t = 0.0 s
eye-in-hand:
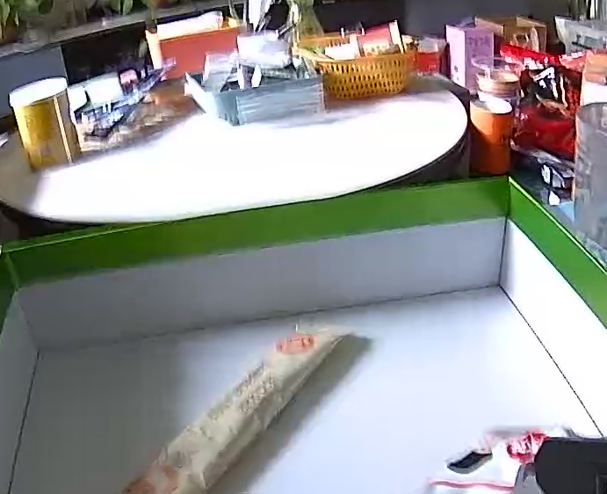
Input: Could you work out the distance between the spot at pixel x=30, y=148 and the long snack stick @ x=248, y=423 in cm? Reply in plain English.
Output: Measured in 3D, the distance from the spot at pixel x=30, y=148 to the long snack stick @ x=248, y=423 is 75.2 centimeters.
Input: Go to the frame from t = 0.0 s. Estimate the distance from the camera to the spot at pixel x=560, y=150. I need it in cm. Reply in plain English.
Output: The depth of the spot at pixel x=560, y=150 is 99.0 centimeters.
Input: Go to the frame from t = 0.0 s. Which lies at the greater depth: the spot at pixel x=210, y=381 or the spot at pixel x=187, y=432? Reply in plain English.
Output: Of the spot at pixel x=210, y=381 and the spot at pixel x=187, y=432, the camera is farther from the spot at pixel x=210, y=381.
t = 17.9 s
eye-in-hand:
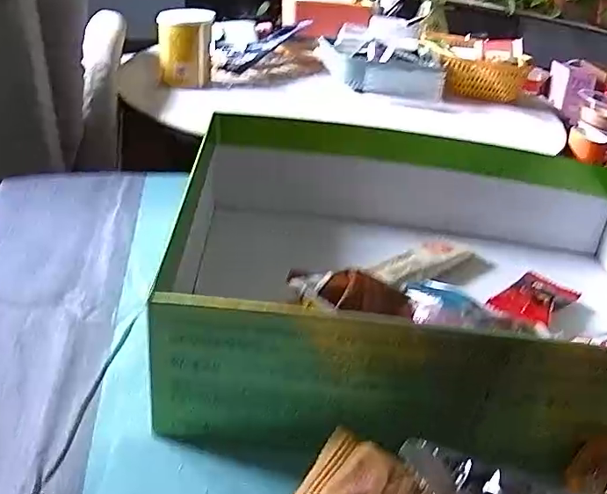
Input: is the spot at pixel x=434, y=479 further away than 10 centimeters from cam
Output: Yes.
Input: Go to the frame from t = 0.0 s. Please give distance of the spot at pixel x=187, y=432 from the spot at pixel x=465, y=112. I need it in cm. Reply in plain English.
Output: Straight-line distance, the spot at pixel x=187, y=432 to the spot at pixel x=465, y=112: 84.7 centimeters.
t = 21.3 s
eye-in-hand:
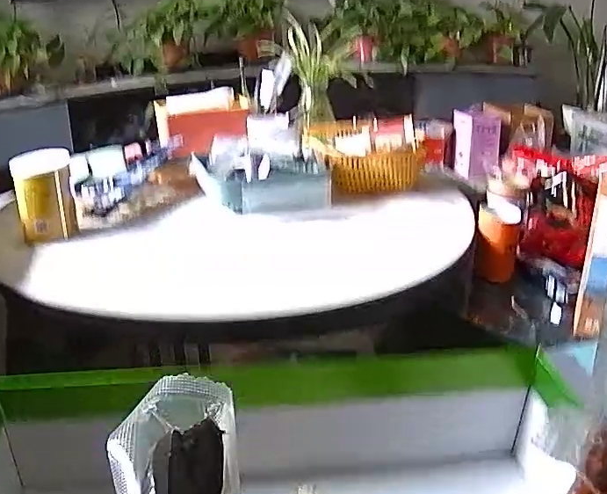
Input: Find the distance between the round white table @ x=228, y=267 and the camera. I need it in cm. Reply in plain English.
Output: The range from the camera to the round white table @ x=228, y=267 is 79.0 centimeters.
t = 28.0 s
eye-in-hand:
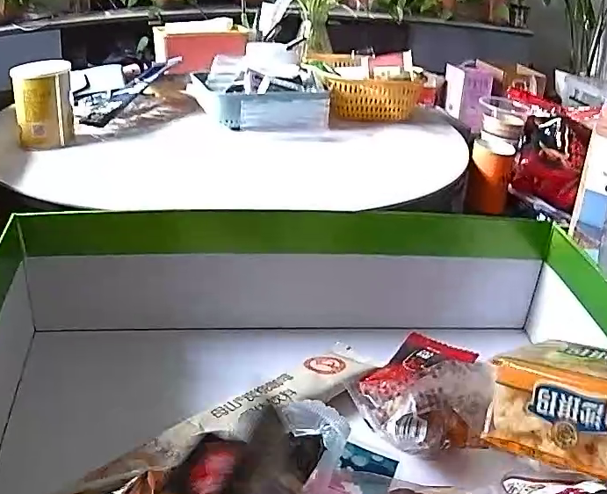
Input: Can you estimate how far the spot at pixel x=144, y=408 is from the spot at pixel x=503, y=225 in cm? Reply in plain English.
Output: The spot at pixel x=144, y=408 lies at a distance from the spot at pixel x=503, y=225 of about 20.0 centimeters.
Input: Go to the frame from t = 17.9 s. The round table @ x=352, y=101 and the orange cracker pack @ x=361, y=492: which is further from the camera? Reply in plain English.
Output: Of the round table @ x=352, y=101 and the orange cracker pack @ x=361, y=492, the more remote from the camera is the round table.
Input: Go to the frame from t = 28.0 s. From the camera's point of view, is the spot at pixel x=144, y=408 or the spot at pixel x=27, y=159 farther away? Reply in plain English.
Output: Between the spot at pixel x=27, y=159 and the spot at pixel x=144, y=408, the greater distance from the camera belongs to the spot at pixel x=27, y=159.
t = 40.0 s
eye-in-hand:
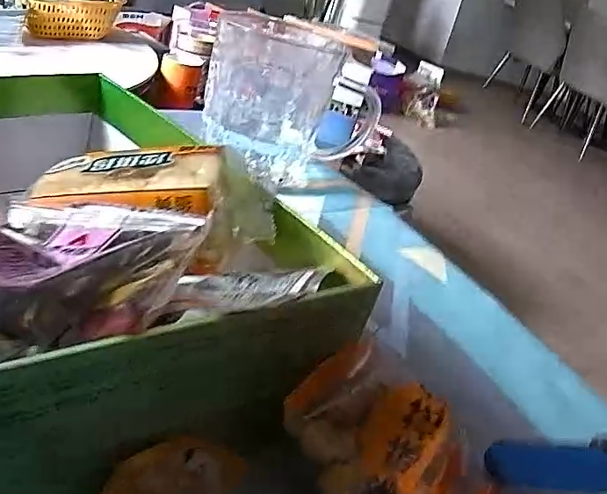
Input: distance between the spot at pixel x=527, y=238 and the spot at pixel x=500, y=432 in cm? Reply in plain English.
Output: The straight-line distance between the spot at pixel x=527, y=238 and the spot at pixel x=500, y=432 is 212.6 centimeters.
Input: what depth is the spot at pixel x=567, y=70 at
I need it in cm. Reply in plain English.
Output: Judging by eye, the spot at pixel x=567, y=70 is 380.7 centimeters from the camera.
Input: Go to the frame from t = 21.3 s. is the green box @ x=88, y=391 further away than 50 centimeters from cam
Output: No.
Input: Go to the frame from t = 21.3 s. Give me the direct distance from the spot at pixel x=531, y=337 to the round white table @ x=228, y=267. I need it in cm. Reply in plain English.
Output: The actual distance between the spot at pixel x=531, y=337 and the round white table @ x=228, y=267 is close to 41.4 centimeters.
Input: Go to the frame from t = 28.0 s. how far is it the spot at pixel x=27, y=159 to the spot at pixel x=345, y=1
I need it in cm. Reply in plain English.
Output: The distance of the spot at pixel x=27, y=159 from the spot at pixel x=345, y=1 is about 200.8 centimeters.
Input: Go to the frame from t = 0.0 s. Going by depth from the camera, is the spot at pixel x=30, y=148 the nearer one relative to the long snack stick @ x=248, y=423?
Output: No.
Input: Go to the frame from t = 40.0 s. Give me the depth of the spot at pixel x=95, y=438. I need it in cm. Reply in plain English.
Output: The scene depth at the spot at pixel x=95, y=438 is 15.8 centimeters.
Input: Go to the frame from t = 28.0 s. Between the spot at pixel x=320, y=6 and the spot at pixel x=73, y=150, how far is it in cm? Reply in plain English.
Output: The 3D distance between the spot at pixel x=73, y=150 and the spot at pixel x=320, y=6 comes to 60.8 centimeters.
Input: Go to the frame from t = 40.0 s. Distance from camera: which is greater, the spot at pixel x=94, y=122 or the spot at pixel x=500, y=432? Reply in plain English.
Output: Depth comparison of the spot at pixel x=94, y=122 and the spot at pixel x=500, y=432: the farther is the spot at pixel x=94, y=122.
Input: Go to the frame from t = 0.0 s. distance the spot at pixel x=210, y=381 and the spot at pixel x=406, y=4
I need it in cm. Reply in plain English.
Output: The distance from the spot at pixel x=210, y=381 to the spot at pixel x=406, y=4 is 256.8 centimeters.
